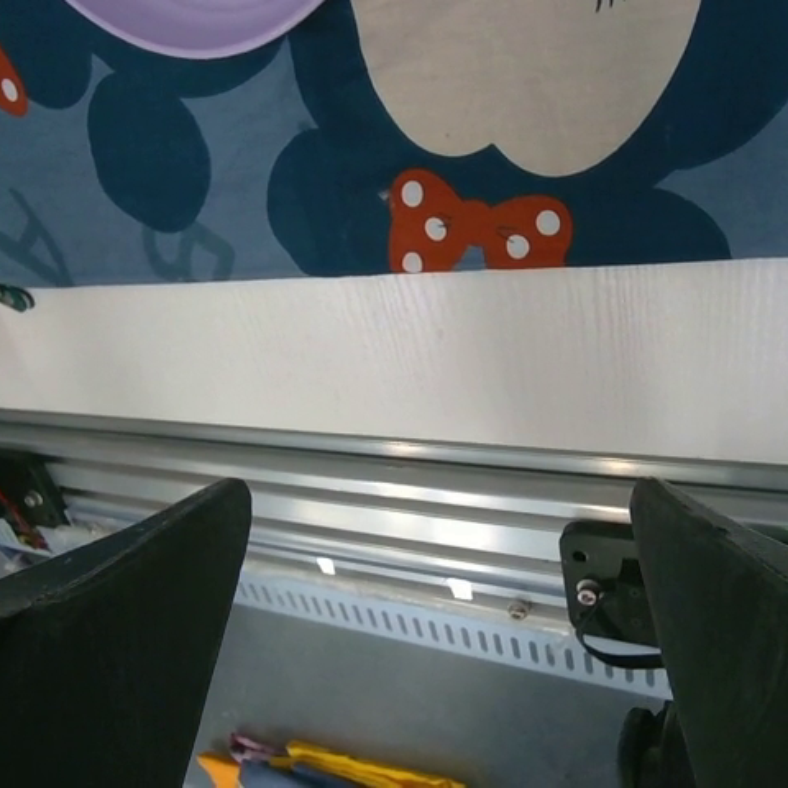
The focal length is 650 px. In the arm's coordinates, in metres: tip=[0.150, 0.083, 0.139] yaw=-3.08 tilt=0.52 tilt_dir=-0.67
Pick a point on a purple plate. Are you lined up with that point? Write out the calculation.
Purple plate: pixel (183, 28)
Going straight down, the gripper lands at: (574, 296)
Gap right in the picture ≈ -0.152 m
Gap up in the picture ≈ 0.091 m
Picture right, in the arm's axes = (cos(yaw), sin(yaw)) = (cos(-3.08), sin(-3.08)) = (-0.998, -0.062)
Picture up, in the arm's axes = (-sin(yaw), cos(yaw)) = (0.062, -0.998)
Move = gap right · picture right + gap up · picture up = -0.152 · (-0.998, -0.062) + 0.091 · (0.062, -0.998) = (0.157, -0.081) m
Target = tip + move = (0.150, 0.083) + (0.157, -0.081) = (0.307, 0.002) m
Distance to move = √(0.157² + (-0.081)²) = 0.177 m
Lined up (within 0.02 m)? 0.177 ≥ 0.02, so no
